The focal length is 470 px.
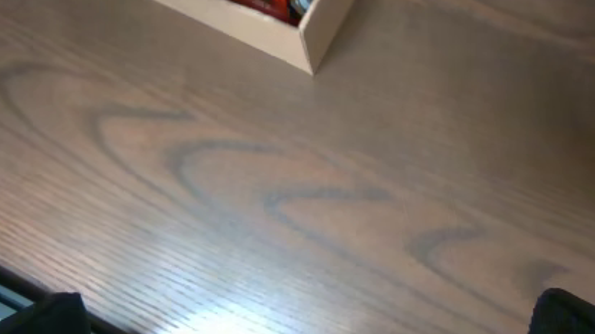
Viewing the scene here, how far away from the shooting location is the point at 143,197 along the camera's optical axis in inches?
17.19

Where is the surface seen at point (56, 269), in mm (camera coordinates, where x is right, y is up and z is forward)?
(-223, -95, 437)

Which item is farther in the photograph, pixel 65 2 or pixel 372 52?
pixel 65 2

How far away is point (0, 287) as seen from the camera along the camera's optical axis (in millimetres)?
420

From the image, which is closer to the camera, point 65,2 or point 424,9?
point 424,9

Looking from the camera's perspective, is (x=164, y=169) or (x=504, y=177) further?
(x=164, y=169)

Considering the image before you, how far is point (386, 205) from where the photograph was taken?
1.341 feet

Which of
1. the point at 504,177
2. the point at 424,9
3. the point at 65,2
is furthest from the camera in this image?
the point at 65,2

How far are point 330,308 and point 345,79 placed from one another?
0.669ft

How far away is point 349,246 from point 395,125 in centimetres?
11.5

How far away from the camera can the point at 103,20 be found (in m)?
0.468

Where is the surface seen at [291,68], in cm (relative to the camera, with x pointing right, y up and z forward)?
(-0.5, 9.3, 43.7)

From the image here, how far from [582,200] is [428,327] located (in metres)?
0.169

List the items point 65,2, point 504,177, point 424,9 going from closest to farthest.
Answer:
point 504,177 → point 424,9 → point 65,2

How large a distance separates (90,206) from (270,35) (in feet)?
0.767

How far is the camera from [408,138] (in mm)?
415

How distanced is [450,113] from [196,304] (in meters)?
0.282

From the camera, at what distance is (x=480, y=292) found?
390 mm

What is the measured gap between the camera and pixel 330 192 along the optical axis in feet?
1.366

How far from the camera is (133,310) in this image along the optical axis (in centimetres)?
42.3

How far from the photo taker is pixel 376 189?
1.351 feet

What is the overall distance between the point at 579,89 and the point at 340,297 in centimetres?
27.7

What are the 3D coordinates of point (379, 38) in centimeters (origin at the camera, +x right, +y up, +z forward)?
(7.7, 12.0, 43.1)
